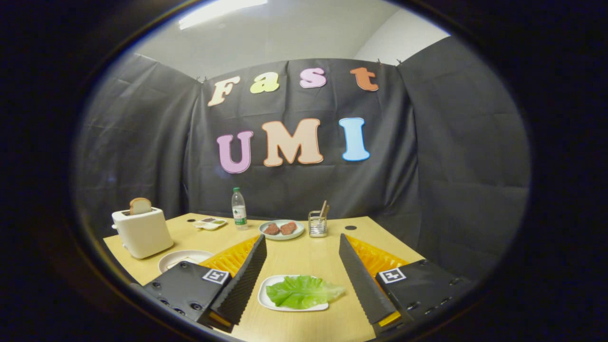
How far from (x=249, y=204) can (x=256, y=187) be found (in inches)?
5.88

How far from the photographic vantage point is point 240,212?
26.58 inches

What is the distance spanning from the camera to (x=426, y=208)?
758 millimetres

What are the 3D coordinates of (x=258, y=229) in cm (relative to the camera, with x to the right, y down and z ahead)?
(-25.0, 30.0, 70.6)

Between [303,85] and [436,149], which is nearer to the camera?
[436,149]

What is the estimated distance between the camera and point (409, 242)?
2.733 feet

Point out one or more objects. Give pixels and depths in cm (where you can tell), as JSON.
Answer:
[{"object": "pale round dish", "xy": [282, 230], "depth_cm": 64.5}, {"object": "round white plate", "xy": [181, 256]}, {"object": "clear plastic bottle", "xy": [238, 208]}, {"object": "small white rectangular tray", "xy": [264, 298]}, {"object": "white two-slot toaster", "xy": [142, 231]}, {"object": "small flat tray", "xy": [210, 223], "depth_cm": 69.2}]

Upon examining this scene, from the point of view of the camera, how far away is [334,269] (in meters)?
0.356

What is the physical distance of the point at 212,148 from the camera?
1024 mm

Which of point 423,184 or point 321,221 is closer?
point 321,221

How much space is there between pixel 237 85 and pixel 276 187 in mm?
1062

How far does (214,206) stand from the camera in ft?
3.302

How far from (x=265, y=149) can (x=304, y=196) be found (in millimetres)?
438

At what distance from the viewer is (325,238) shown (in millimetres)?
582

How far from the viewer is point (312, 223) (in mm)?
630

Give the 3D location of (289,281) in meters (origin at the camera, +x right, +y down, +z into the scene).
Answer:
(-0.041, 0.264, 0.268)

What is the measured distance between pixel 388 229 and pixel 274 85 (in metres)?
1.457

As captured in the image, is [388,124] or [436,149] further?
[388,124]
